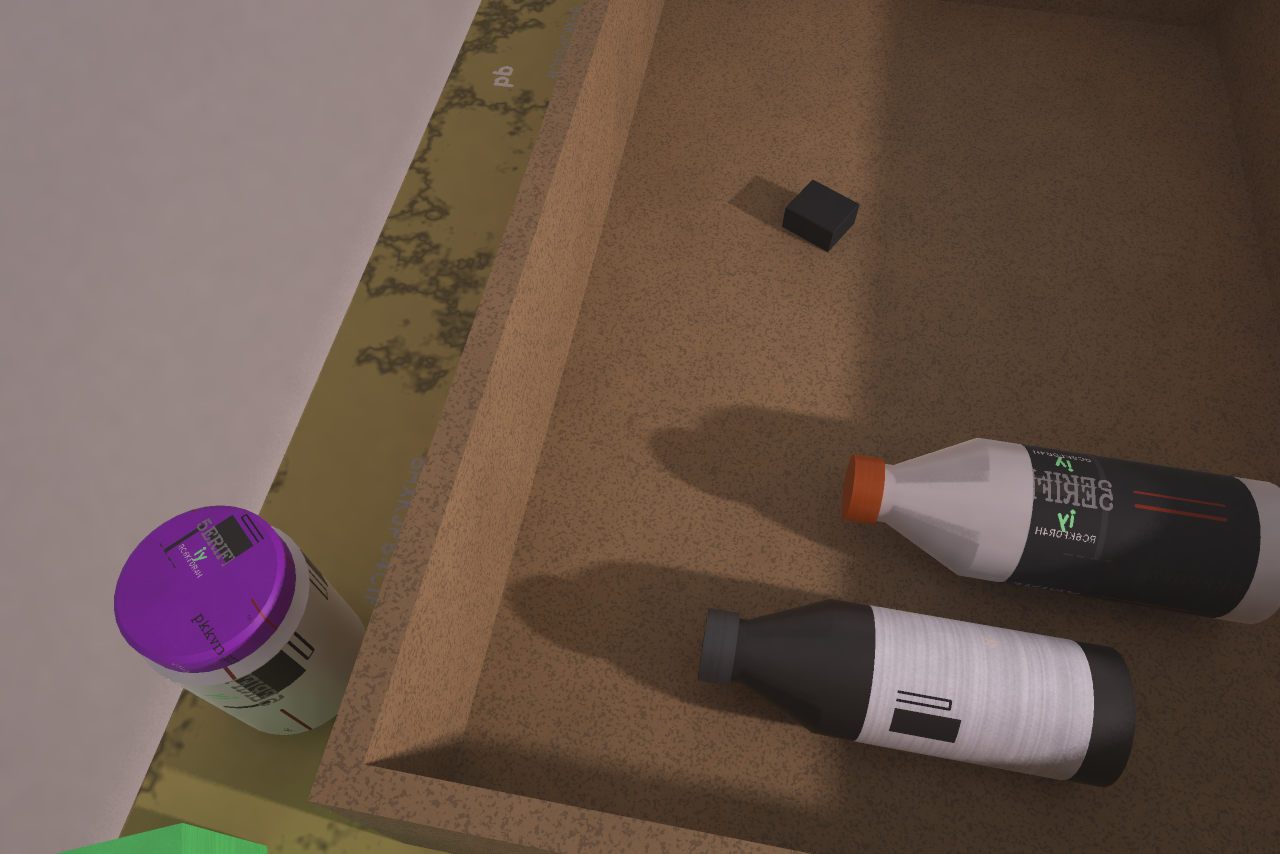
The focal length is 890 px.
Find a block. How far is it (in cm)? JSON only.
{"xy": [820, 215], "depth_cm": 50.5}
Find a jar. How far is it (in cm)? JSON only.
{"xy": [239, 619], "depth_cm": 29.7}
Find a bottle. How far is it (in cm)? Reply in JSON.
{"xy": [1083, 525], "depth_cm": 36.3}
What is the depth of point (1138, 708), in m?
0.383
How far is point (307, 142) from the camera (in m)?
1.514
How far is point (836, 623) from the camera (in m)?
0.349
